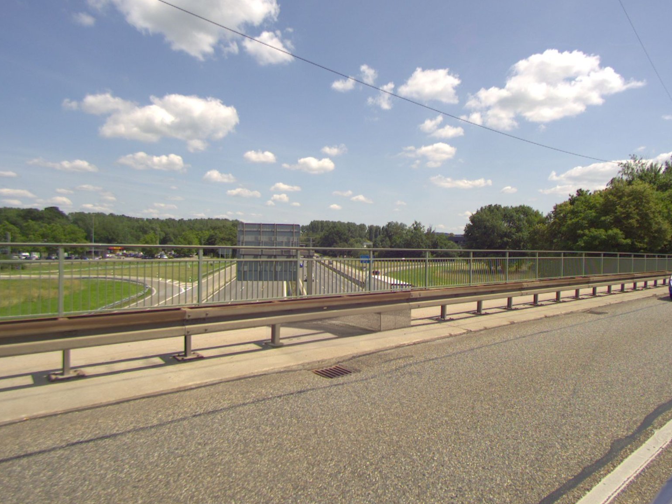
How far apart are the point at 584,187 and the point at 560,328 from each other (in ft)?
154

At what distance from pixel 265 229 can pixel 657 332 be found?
92.5ft

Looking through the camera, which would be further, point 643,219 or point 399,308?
point 643,219

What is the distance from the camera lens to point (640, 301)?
12.6 meters

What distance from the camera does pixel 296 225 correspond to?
3370 centimetres

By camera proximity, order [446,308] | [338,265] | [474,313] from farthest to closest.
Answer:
1. [338,265]
2. [474,313]
3. [446,308]

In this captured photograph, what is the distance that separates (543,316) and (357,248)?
4851mm

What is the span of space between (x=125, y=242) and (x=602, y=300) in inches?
491

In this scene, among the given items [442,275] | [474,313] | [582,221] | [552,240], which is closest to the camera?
[474,313]

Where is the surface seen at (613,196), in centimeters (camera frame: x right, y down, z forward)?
(2481, -478, 3809)

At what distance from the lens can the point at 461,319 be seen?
346 inches

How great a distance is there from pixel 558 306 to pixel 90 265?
10536 millimetres

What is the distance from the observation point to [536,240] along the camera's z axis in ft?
160

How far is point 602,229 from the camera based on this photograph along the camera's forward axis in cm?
3673

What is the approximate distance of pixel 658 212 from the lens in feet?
122

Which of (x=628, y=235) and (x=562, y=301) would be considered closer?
(x=562, y=301)

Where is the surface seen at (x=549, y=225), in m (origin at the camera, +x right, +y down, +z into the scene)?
(23.55, -2.80, 47.18)

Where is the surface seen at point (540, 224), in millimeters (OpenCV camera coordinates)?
(22257, -2935, 46727)

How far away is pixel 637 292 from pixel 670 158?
69.6m

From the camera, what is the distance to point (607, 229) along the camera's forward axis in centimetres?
3717

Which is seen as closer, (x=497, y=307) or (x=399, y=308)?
(x=399, y=308)

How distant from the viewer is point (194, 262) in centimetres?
903

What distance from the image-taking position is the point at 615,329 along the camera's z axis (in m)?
8.13
